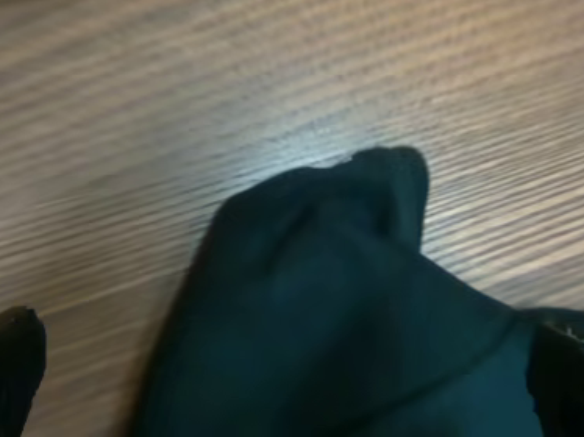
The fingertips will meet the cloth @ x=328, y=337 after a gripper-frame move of 1.5 centimetres to the right, 7.0 centimetres down and 6.8 centimetres forward.
